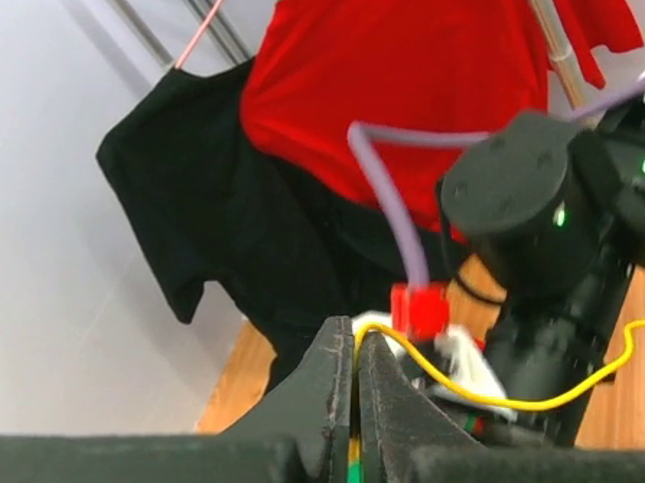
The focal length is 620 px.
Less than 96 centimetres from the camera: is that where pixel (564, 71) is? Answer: yes
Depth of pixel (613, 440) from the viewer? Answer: around 61.7 centimetres
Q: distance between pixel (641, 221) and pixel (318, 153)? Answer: around 53.5 centimetres
